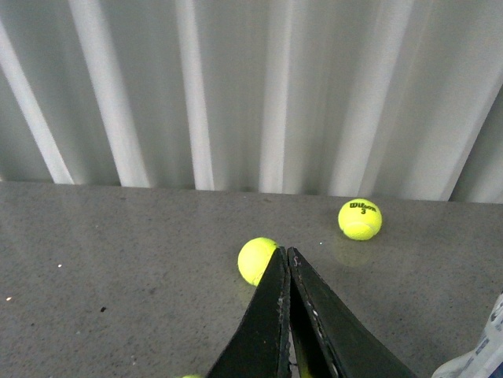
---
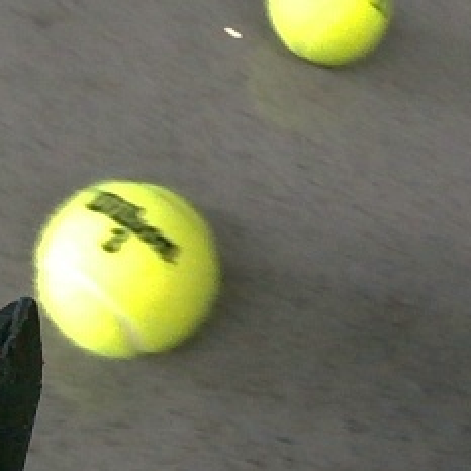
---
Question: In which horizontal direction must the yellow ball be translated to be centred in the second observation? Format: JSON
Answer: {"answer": "right"}

